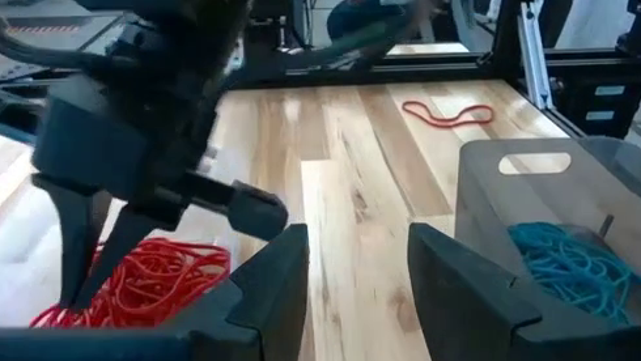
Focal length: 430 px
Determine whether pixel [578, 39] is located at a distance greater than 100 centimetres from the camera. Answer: Yep.
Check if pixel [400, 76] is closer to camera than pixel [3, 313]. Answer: Nope.
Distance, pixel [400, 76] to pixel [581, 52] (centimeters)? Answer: 28.9
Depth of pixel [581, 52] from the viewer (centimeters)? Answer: 64.1
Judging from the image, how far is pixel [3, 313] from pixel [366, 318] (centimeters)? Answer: 25.1
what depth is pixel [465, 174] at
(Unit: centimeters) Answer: 29.6
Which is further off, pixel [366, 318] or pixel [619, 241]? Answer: pixel [619, 241]
